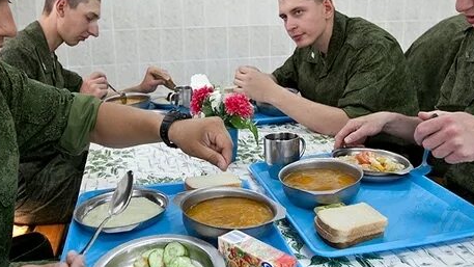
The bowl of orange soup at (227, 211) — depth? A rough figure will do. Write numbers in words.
nine hundred seventy-five millimetres
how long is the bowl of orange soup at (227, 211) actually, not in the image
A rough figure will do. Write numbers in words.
two hundred four millimetres
